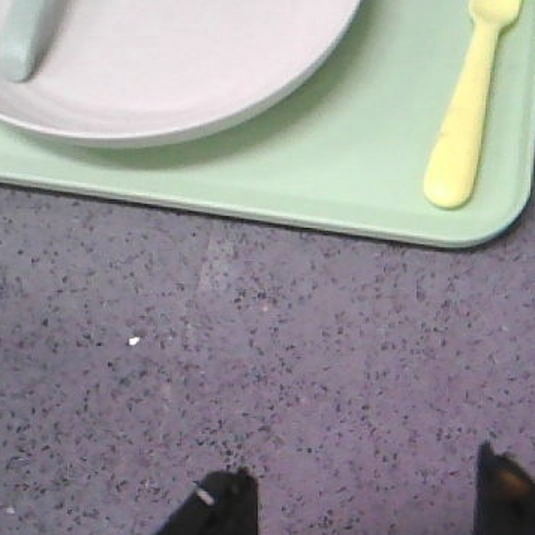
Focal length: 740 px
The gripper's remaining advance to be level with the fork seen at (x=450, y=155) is 24.0cm.
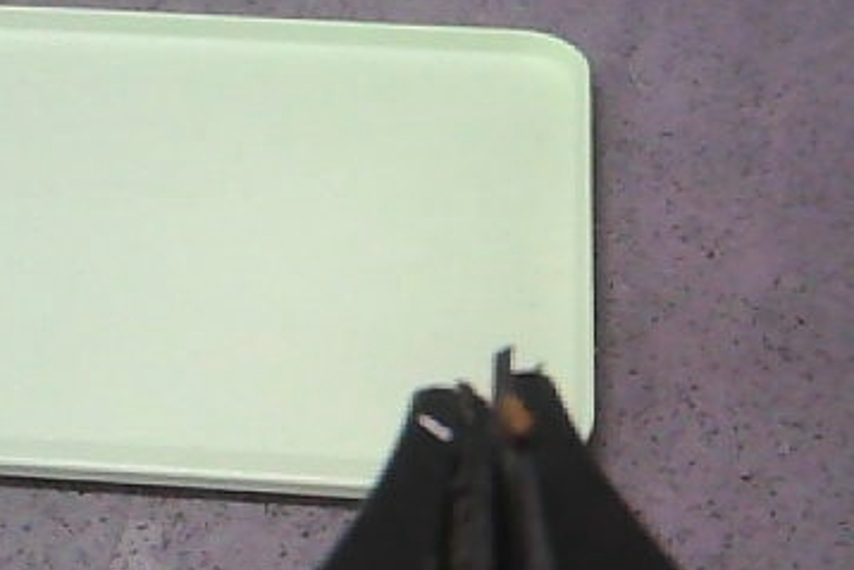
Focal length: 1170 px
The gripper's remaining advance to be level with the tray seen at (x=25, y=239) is 30.4cm.
